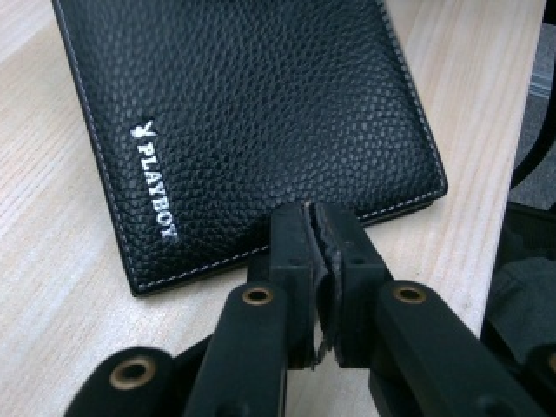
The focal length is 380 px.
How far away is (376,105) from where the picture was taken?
0.11 meters

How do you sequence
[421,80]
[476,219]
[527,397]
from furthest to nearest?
1. [421,80]
2. [476,219]
3. [527,397]

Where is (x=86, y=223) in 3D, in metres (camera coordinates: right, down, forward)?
(-0.061, 0.005, 0.119)

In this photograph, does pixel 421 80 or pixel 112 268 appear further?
pixel 421 80

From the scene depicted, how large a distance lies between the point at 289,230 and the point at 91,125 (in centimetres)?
5.8

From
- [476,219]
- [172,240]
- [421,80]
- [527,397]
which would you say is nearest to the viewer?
[527,397]

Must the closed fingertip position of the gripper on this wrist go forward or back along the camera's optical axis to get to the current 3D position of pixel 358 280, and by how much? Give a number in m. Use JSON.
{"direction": "back", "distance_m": 0.043}

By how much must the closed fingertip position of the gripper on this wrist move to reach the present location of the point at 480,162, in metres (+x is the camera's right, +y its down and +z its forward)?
(0.064, -0.024, 0.023)

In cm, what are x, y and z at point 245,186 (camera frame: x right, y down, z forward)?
(-0.8, -0.6, 9.7)

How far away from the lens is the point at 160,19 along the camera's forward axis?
102mm

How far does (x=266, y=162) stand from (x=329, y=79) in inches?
1.19

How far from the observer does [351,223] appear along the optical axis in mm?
87

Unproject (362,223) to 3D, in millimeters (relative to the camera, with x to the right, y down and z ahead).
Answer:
(23, 4, 102)

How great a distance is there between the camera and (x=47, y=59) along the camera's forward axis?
152 millimetres

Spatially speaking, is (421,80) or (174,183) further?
(421,80)

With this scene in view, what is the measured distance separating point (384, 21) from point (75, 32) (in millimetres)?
87

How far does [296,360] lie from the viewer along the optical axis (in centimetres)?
7.1

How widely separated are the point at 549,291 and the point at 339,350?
0.637ft

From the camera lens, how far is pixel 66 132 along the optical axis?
135mm

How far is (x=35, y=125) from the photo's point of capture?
136mm

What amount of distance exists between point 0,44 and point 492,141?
20.1 centimetres

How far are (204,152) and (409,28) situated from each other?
0.417ft

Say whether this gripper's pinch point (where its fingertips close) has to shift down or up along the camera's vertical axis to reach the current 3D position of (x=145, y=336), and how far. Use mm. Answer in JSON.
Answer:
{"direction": "down", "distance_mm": 28}

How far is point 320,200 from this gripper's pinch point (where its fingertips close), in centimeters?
1.7

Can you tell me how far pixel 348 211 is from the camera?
0.09 metres

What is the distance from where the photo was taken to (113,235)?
11.8 centimetres
